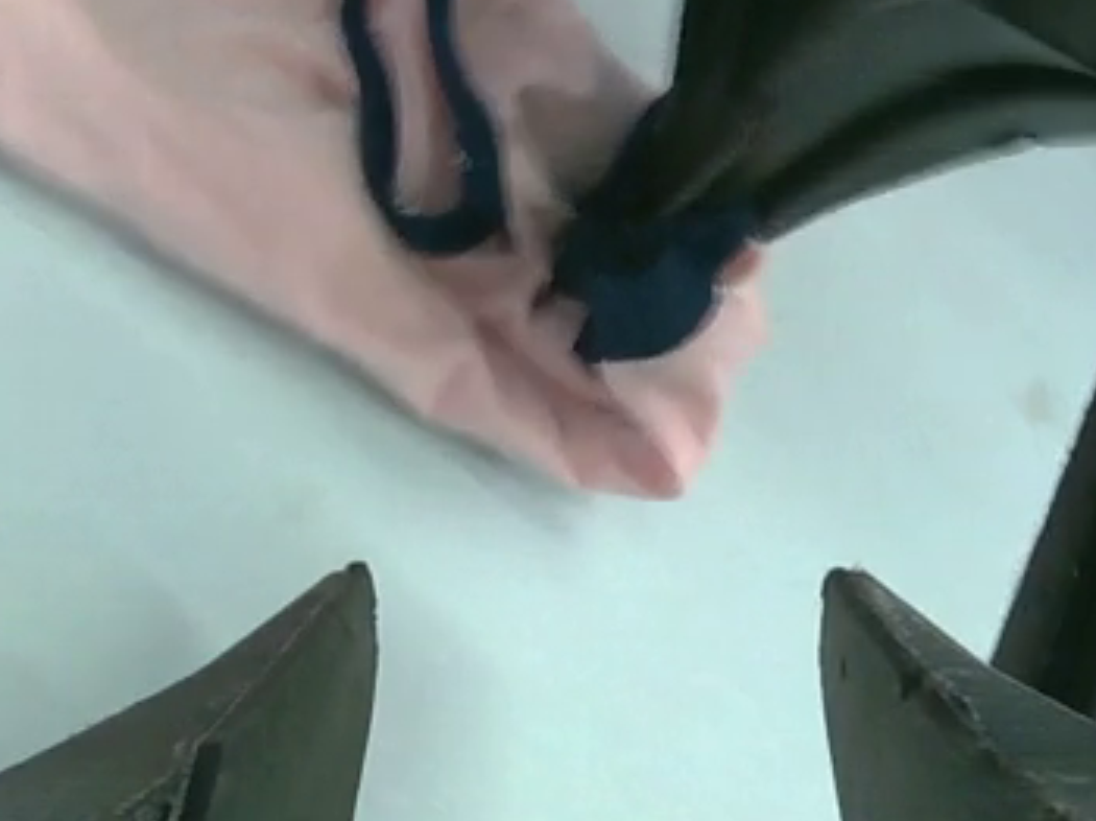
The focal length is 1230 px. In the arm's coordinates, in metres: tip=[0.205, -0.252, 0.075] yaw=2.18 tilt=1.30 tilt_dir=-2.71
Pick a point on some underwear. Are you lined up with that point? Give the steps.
Underwear: at (195, 45)
Spot straight below the gripper: (364, 693)
Offset right in the image ≈ -0.042 m
Offset up in the image ≈ 0.109 m
Image right, in the arm's axes = (cos(yaw), sin(yaw)) = (cos(2.18), sin(2.18)) = (-0.572, 0.820)
Image up, in the arm's axes = (-sin(yaw), cos(yaw)) = (-0.820, -0.572)
Move = offset right * image right + offset up * image up = -0.042 * (-0.572, 0.820) + 0.109 * (-0.820, -0.572) = (-0.065, -0.097) m
New position = tip + move = (0.205, -0.252) + (-0.065, -0.097) = (0.140, -0.349) m
Length of the move = sqrt((-0.065)^2 + (-0.097)^2) = 0.117 m
Lined up (within 0.02 m)? 0.117 >= 0.02, so no
